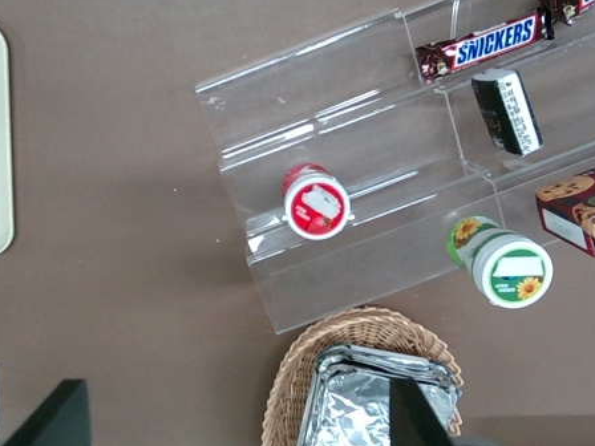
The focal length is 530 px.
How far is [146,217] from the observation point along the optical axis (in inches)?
23.37

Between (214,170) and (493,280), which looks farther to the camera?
(214,170)

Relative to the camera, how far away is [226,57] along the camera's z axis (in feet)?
1.800

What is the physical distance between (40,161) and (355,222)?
1.165 ft

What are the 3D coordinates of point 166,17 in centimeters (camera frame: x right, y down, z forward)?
(-13.6, -21.3, 53.6)

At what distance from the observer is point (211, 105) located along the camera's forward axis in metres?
0.561

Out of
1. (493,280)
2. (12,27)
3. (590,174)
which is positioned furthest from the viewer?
(12,27)

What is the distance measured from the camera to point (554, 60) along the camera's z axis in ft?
1.863

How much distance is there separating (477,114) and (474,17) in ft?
0.330

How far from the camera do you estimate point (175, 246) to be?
1.985 feet

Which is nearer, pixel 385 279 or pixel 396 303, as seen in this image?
pixel 385 279

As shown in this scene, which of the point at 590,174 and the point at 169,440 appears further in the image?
the point at 169,440

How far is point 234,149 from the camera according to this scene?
22.59 inches

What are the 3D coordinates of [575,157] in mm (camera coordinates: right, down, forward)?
(295, -70, 572)

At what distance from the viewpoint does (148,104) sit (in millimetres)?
560

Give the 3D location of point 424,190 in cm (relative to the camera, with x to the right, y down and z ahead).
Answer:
(14.1, -3.7, 59.2)

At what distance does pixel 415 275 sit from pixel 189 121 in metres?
0.287

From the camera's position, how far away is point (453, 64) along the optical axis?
1.660 ft

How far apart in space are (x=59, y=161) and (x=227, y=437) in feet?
1.299

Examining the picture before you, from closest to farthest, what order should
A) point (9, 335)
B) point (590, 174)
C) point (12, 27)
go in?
point (590, 174) → point (12, 27) → point (9, 335)

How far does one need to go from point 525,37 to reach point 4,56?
521mm

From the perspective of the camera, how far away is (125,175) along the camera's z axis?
58.1cm

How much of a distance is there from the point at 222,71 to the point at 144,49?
0.278ft
